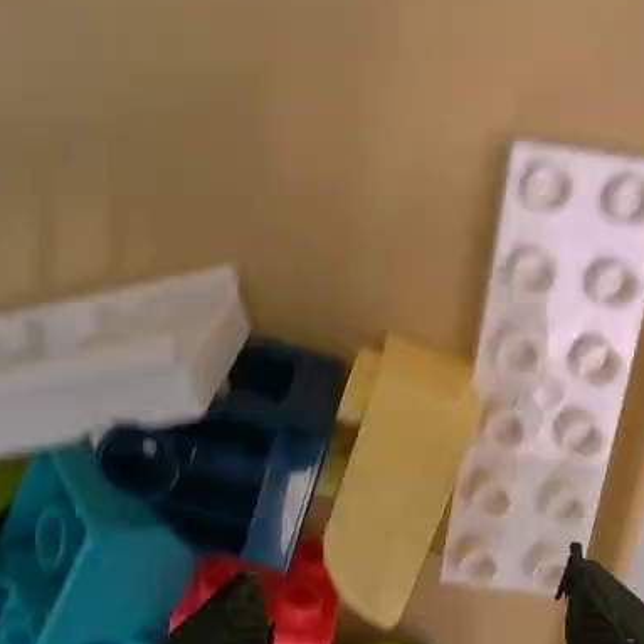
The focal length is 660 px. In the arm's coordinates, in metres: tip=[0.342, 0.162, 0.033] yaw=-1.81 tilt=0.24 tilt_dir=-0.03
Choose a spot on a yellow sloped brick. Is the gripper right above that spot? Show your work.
Yellow sloped brick: at (399, 486)
Where the gripper would land: (423, 513)
Error right in the picture ≈ -0.005 m
Error up in the picture ≈ 0.006 m
Picture right, in the arm's axes = (cos(yaw), sin(yaw)) = (cos(-1.81), sin(-1.81)) = (-0.237, -0.972)
Picture up, in the arm's axes = (-sin(yaw), cos(yaw)) = (0.972, -0.237)
Move = error right · picture right + error up · picture up = -0.005 · (-0.237, -0.972) + 0.006 · (0.972, -0.237) = (0.007, 0.003) m
New position = tip + move = (0.342, 0.162) + (0.007, 0.003) = (0.349, 0.165) m
Length of the move = √(0.007² + 0.003²) = 0.008 m
Lined up (within 0.02 m)? 0.008 < 0.02, so yes
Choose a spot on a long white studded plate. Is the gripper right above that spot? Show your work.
Long white studded plate: at (562, 365)
Where the gripper would land: (423, 513)
Error right in the picture ≈ 0.028 m
Error up in the picture ≈ 0.024 m
Picture right, in the arm's axes = (cos(yaw), sin(yaw)) = (cos(-1.81), sin(-1.81)) = (-0.237, -0.972)
Picture up, in the arm's axes = (-sin(yaw), cos(yaw)) = (0.972, -0.237)
Move = error right · picture right + error up · picture up = 0.028 · (-0.237, -0.972) + 0.024 · (0.972, -0.237) = (0.017, -0.033) m
New position = tip + move = (0.342, 0.162) + (0.017, -0.033) = (0.359, 0.129) m
Length of the move = √(0.017² + (-0.033)²) = 0.037 m
Lined up (within 0.02 m)? 0.037 ≥ 0.02, so no
